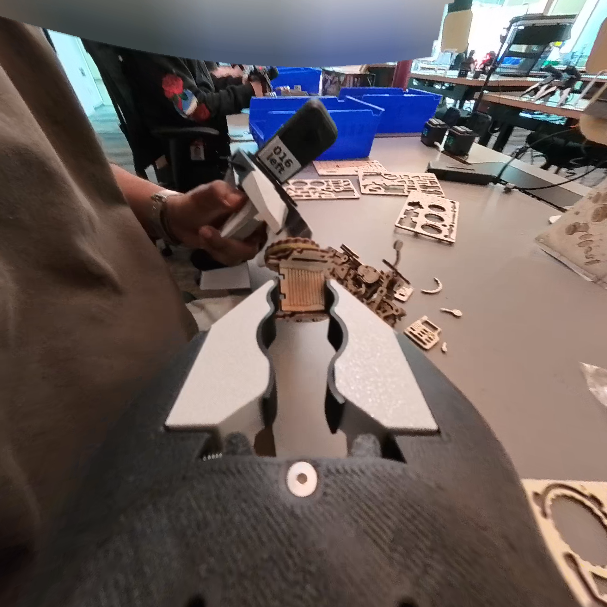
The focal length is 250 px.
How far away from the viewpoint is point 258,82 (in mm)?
1051

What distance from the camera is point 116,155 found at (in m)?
2.88

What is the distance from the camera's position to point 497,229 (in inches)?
16.56

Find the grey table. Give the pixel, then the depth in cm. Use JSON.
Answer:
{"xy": [492, 295], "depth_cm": 30.6}

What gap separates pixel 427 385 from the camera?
0.07 meters

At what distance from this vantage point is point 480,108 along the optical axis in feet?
6.43

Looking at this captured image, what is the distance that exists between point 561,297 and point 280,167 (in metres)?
0.37

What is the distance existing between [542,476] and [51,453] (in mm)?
296

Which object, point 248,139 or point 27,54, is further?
point 248,139

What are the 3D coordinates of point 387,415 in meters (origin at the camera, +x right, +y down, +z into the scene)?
(0.022, 0.029, 0.066)

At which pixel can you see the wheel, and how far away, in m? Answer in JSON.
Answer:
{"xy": [291, 246], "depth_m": 0.136}

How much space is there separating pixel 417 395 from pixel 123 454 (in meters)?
0.07

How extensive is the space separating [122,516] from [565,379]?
325 millimetres

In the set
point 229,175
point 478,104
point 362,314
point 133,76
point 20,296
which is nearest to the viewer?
point 362,314

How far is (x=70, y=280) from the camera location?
0.16m

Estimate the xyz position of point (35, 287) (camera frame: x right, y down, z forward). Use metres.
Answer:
(-0.150, -0.009, 0.143)

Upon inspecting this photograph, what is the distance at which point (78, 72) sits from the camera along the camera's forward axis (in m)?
3.70

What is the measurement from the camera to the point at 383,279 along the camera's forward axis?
0.26 meters

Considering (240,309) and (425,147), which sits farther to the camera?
(425,147)
